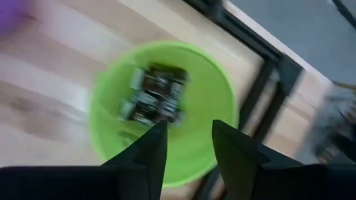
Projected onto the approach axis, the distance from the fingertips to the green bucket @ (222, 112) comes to 9.7 cm.
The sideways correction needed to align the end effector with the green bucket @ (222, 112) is 4.2 cm right.
